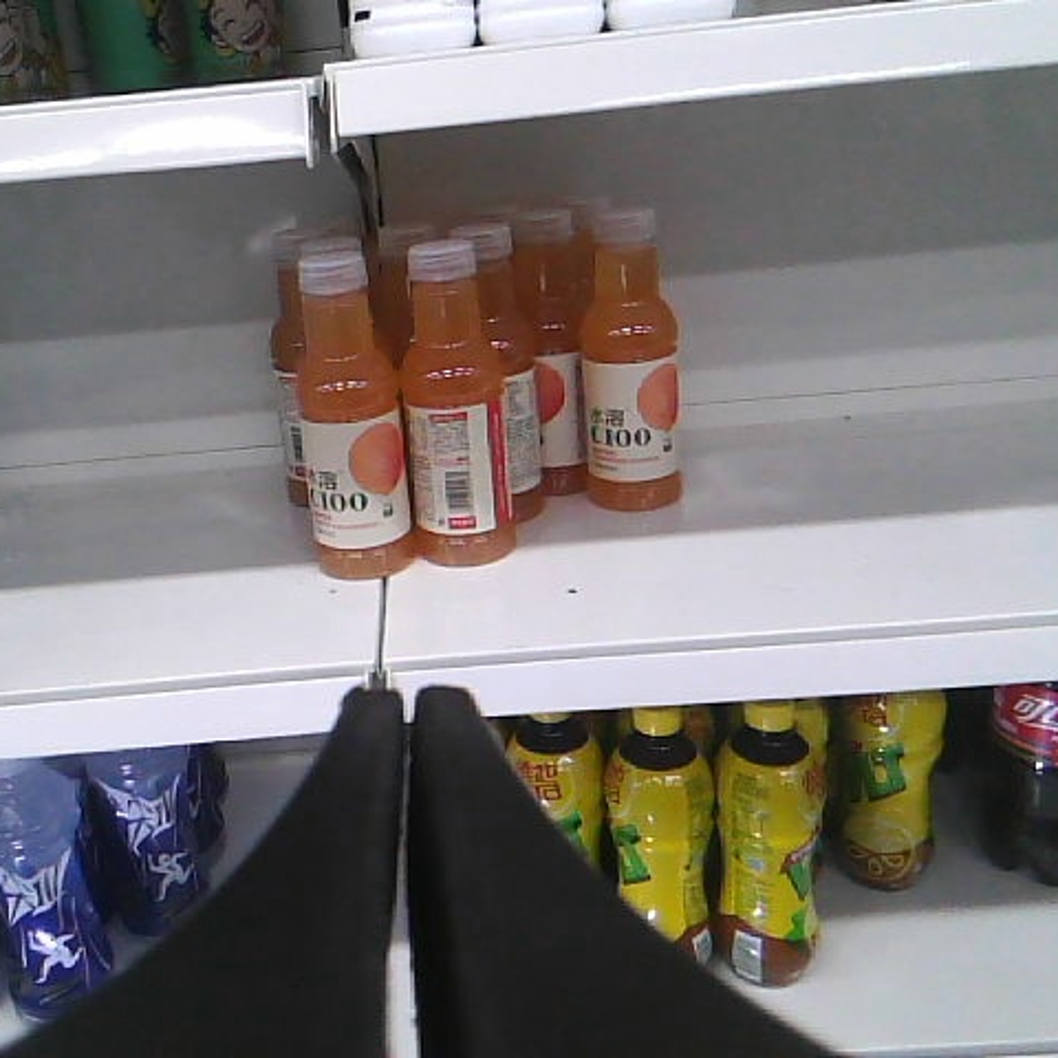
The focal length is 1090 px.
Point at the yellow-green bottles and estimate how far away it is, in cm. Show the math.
Location: (774, 847)
Edge pixels: (719, 844), (818, 844)
Apparent size = 818 − 719 = 99 px
Real size ≈ 6.0 cm
Distance from the camera = focal length × real size ÷ apparent size = 1090 × 6.0 ÷ 99 = 66.1 cm
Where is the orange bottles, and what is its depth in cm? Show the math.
Location: (455, 397)
Edge pixels: (441, 238), (466, 565)
Apparent size = √((466 − 441)² + (565 − 238)²) = 328 px
Real size ≈ 20.0 cm
Distance from the camera = focal length × real size ÷ apparent size = 1090 × 20.0 ÷ 328 = 66.5 cm
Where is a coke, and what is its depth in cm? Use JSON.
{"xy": [1054, 772], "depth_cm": 75.1}
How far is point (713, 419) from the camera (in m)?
0.881
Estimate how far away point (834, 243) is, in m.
0.839
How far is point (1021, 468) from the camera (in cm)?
74.3
